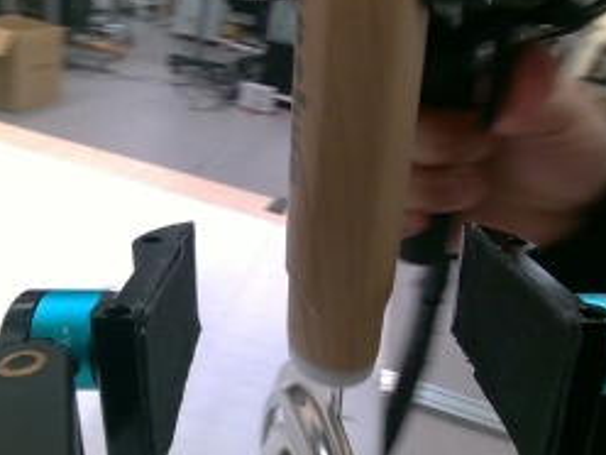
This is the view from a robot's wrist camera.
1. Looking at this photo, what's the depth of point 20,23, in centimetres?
245.8 cm
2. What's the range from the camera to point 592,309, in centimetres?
7.4 cm
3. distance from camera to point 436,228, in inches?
7.4 in
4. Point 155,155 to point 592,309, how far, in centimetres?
235.2 cm
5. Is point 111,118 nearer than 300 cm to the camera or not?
yes
